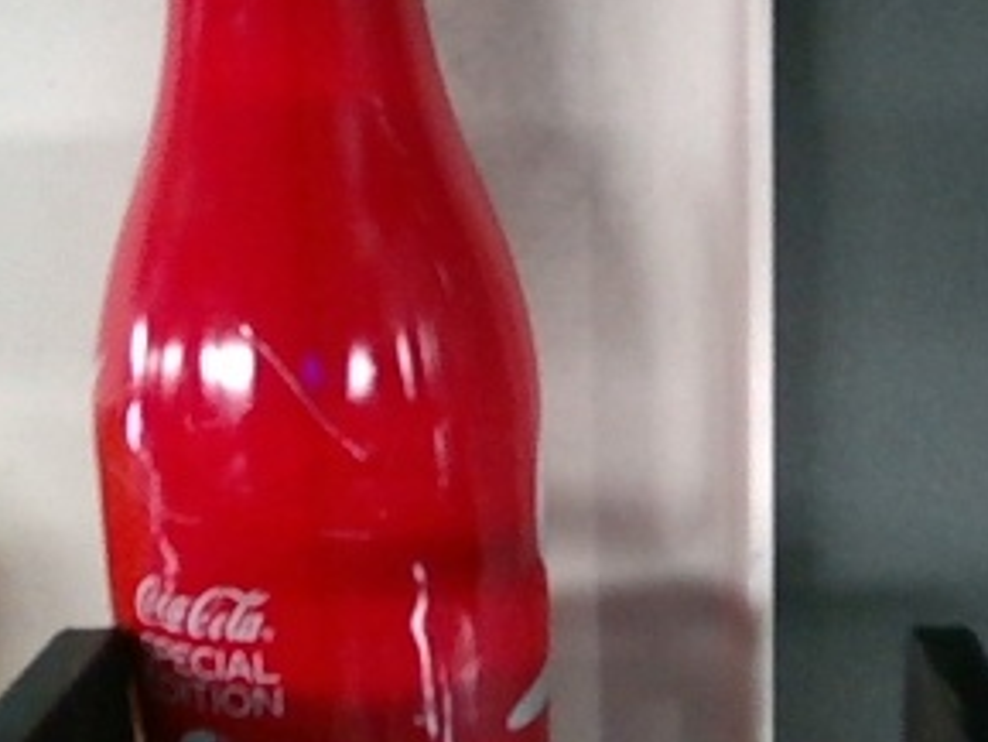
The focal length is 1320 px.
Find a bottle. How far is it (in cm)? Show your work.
Pixel: (336, 473)
Endpoints: (99, 363), (533, 340)
Size in pixels = √((533 - 99)² + (363 - 340)²) = 435 px
Physical size ≈ 4.6 cm
Depth = focal length · physical size / size in pixels = 1320 · 4.6 / 435 = 14.0 cm
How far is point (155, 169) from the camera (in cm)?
14.0
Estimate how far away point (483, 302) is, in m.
0.142
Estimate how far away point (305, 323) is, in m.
0.132
